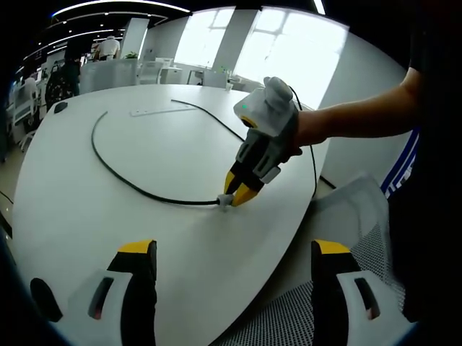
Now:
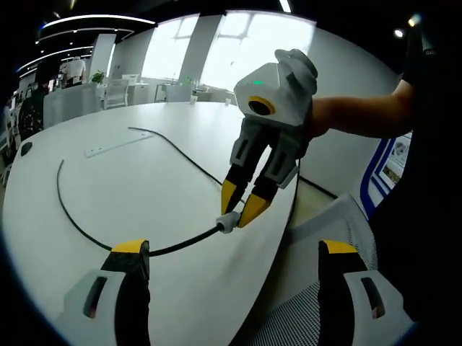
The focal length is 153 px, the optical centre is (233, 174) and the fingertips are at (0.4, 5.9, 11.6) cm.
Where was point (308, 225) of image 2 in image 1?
[331, 197]
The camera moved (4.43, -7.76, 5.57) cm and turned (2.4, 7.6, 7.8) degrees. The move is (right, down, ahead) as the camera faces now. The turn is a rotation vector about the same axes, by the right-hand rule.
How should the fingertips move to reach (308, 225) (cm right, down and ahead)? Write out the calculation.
Same point in image 1: (331, 197)
Lens distortion: too large to triangulate
Estimated depth ≈ 31.3 cm
Right of the camera ≈ 17.6 cm
Down from the camera ≈ 11.9 cm
From the fingertips = (right, down, depth) - fingertips = (17.6, 11.9, 31.3) - (0.4, 5.9, 11.6) = (17.2, 6.0, 19.7) cm
Would the fingertips close on that exact spot? no
